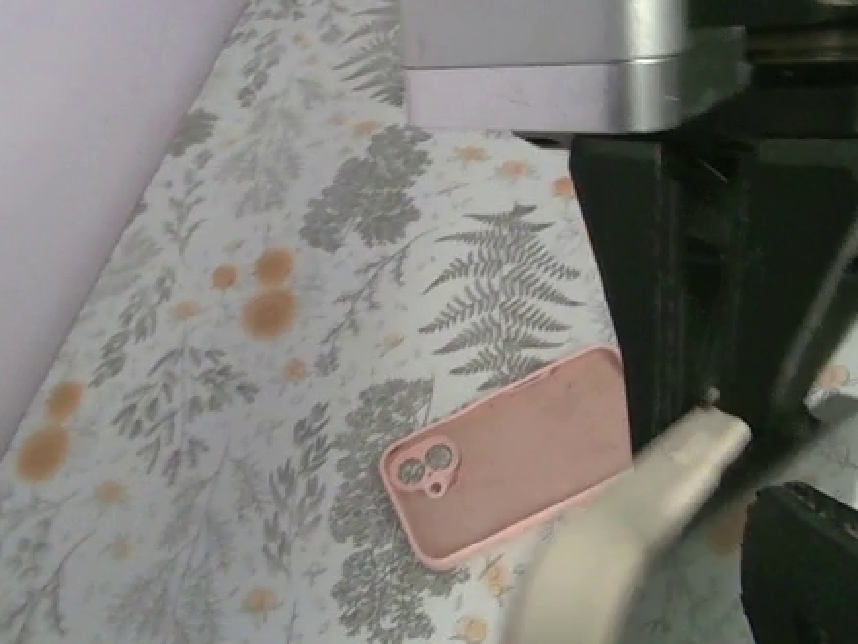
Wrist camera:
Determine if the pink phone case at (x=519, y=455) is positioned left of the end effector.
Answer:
no
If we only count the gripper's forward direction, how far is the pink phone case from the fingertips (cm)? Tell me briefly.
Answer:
Roughly 29.7 centimetres.
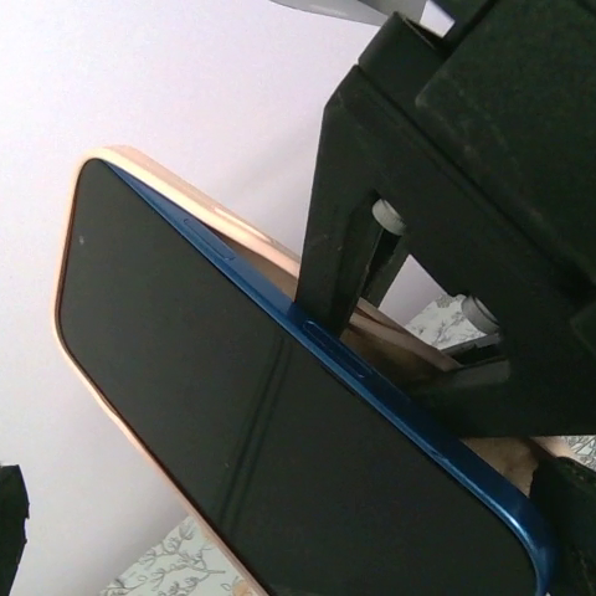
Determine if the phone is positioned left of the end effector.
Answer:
no
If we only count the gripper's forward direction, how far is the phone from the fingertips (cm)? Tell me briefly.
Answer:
Roughly 0.7 centimetres.
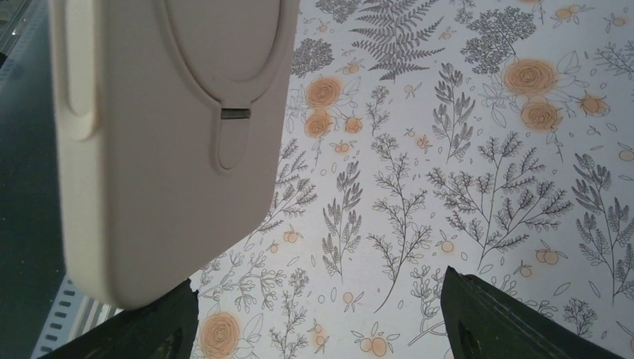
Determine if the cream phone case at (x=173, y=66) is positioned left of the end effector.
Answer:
yes
